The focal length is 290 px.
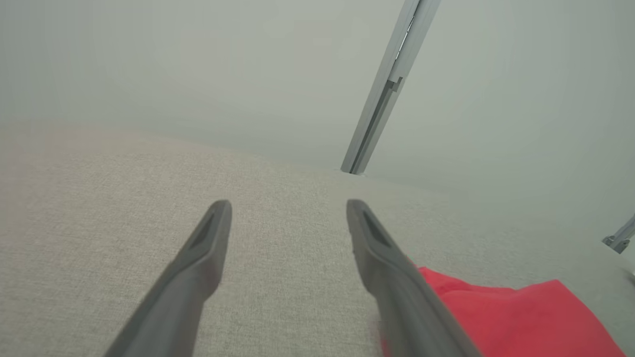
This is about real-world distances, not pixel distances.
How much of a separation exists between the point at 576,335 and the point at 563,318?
0.01m

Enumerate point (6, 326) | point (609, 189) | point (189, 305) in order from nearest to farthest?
point (189, 305)
point (6, 326)
point (609, 189)

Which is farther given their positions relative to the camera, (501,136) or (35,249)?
(501,136)

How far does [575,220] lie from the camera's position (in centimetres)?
97.7

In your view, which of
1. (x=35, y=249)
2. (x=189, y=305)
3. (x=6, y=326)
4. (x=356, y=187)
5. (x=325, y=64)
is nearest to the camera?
(x=189, y=305)

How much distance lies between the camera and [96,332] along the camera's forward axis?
0.528ft

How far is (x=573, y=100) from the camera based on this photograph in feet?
2.48

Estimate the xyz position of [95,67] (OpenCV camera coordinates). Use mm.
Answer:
(-481, -241, 576)

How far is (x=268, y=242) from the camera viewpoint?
265 millimetres

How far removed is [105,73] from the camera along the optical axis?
0.58m

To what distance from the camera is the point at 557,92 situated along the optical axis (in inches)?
29.17

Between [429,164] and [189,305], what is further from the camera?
[429,164]

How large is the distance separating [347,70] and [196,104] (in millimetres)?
357

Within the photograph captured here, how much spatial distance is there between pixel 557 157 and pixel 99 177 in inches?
41.49

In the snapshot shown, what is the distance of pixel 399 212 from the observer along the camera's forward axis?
15.26 inches

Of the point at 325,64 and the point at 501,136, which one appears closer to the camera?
the point at 325,64

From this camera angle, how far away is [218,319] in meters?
0.19

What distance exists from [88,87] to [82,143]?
380 millimetres

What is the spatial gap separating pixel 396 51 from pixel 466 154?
0.35 meters

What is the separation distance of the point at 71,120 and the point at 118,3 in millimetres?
300

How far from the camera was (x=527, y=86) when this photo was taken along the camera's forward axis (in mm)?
726

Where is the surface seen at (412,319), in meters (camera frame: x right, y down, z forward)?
(0.020, 0.030, 0.065)

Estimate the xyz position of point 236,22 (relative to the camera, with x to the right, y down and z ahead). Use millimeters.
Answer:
(-166, -321, 574)
